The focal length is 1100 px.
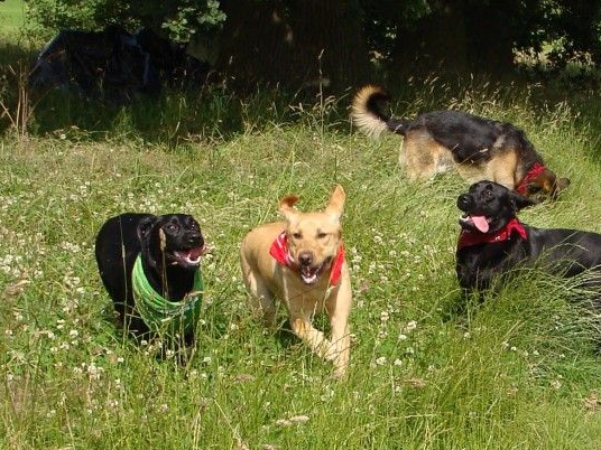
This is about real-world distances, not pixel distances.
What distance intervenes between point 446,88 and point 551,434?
7.94m

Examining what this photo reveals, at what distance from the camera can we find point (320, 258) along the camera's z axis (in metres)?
5.73

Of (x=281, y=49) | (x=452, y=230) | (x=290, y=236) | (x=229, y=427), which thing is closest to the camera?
(x=229, y=427)

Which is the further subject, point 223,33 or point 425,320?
point 223,33

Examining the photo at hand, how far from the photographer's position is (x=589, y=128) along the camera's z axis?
12944 mm

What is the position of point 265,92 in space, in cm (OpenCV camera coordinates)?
(-39, -145, 1202)

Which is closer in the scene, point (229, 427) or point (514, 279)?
point (229, 427)

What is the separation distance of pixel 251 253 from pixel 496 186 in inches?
64.7

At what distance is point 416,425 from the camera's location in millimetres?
5368

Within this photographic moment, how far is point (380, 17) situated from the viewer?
1463cm

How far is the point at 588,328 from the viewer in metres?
6.82

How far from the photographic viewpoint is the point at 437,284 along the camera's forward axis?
23.1ft

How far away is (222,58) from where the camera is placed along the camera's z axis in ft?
43.1

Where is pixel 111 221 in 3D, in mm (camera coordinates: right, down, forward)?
(-1109, -24, 6527)

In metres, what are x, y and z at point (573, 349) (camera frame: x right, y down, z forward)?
(1.67, 0.77, 6.67)

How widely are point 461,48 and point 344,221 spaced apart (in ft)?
24.9

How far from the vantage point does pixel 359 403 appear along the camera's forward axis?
5.04 m

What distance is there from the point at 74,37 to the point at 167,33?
2.56 meters

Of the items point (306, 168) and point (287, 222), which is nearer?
point (287, 222)

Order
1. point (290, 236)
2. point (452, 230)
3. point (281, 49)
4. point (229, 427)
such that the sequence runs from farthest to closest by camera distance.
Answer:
point (281, 49)
point (452, 230)
point (290, 236)
point (229, 427)

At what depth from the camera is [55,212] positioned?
7.82 metres

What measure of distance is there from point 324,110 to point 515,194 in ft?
14.9

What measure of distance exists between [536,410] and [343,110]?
22.6 ft
